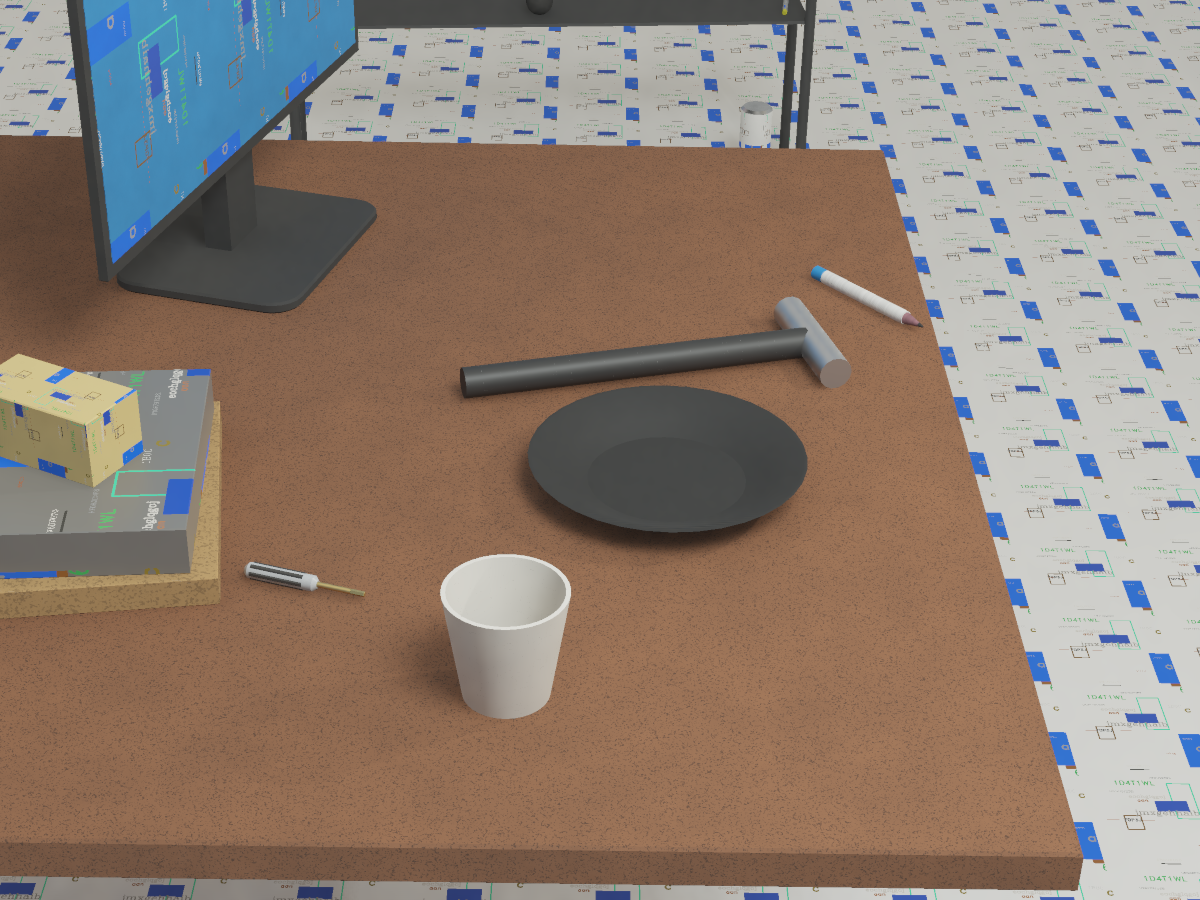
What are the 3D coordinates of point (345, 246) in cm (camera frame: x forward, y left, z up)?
(188.0, 22.5, 18.0)

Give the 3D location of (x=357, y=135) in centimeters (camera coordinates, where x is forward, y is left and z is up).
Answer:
(378.9, 43.2, 56.1)

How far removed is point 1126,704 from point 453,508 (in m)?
1.169

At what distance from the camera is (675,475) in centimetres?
157.3

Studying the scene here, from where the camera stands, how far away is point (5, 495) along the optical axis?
1.434 m

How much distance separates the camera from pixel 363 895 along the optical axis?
2.144 metres

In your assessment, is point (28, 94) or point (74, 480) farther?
point (28, 94)

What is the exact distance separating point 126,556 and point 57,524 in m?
0.050

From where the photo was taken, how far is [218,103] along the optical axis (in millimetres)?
1766

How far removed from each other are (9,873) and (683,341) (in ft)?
2.319

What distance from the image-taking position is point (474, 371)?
1659mm

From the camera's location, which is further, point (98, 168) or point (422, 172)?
point (422, 172)

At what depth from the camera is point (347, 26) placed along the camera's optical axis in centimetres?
201.5

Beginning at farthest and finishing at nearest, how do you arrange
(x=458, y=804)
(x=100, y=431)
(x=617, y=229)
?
(x=617, y=229) > (x=100, y=431) > (x=458, y=804)

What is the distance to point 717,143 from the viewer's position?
12.430 ft

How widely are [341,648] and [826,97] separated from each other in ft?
9.101

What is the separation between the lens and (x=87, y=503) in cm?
142.7
